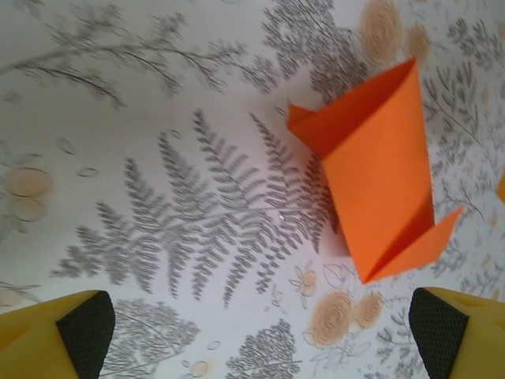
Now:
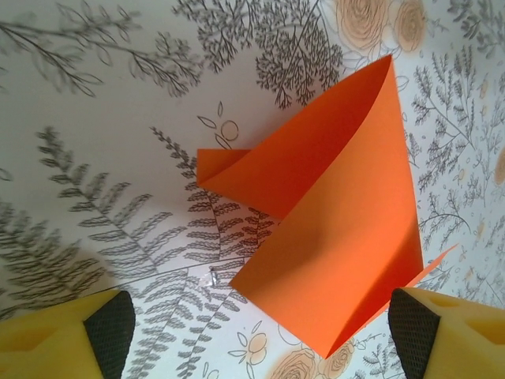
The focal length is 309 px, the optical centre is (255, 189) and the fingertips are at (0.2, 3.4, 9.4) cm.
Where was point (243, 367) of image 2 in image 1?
[299, 296]
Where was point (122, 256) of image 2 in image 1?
[229, 194]
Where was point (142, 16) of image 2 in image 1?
[248, 47]
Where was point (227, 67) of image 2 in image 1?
[294, 77]
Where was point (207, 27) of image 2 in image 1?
[282, 52]
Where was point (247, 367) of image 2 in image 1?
[301, 297]
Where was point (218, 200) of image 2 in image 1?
[286, 164]
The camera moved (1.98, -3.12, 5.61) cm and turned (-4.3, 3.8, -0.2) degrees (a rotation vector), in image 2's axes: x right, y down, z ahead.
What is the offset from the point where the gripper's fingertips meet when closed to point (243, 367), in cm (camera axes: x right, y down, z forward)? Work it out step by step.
Same point in image 1: (299, 296)
Lens distortion: small
Without the rotation = (299, 296) rotated by (4.3, -3.8, 0.2) degrees = (277, 270)
Shift in y = 270 - 367 = -97 px
Pixels from centre = 270 - 189 = 81 px
Depth = (focal length × move down - pixels from centre × move ahead) / shift = (309 × (-3.12) - 81 × 5.61) / (-97) = (-964.08 - 454.41) / (-97) = -1418.49 / (-97) = 14.6 cm
Right of the camera = (x - centre x) × depth / focal length = (243 - 255) × 14.6 / 309 = -0.6 cm
Down from the camera = (y - centre y) × depth / focal length = (367 - 189) × 14.6 / 309 = 8.4 cm
Offset = (right, down, depth) - fingertips = (-0.6, 8.4, 14.6) - (0.2, 3.4, 9.4) = (-0.8, 5.0, 5.2) cm
Between the fingers? no
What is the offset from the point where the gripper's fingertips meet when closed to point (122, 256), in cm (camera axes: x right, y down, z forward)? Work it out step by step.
Same point in image 1: (229, 194)
Lens distortion: small
Without the rotation = (229, 194) rotated by (4.3, -3.8, 0.2) degrees = (208, 171)
Shift in x = 208 - 122 = 86 px
Pixels from centre = 208 - 255 = -47 px
Depth = (focal length × move right - pixels from centre × move ahead) / shift = (309 × 1.98 - (-47) × 5.61) / 86 = (611.82 - (-263.67)) / 86 = 875.49 / 86 = 10.2 cm
Right of the camera = (x - centre x) × depth / focal length = (122 - 255) × 10.2 / 309 = -4.4 cm
Down from the camera = (y - centre y) × depth / focal length = (256 - 189) × 10.2 / 309 = 2.2 cm
Offset = (right, down, depth) - fingertips = (-4.4, 2.2, 10.2) - (0.2, 3.4, 9.4) = (-4.6, -1.2, 0.8) cm
Between the fingers? maybe
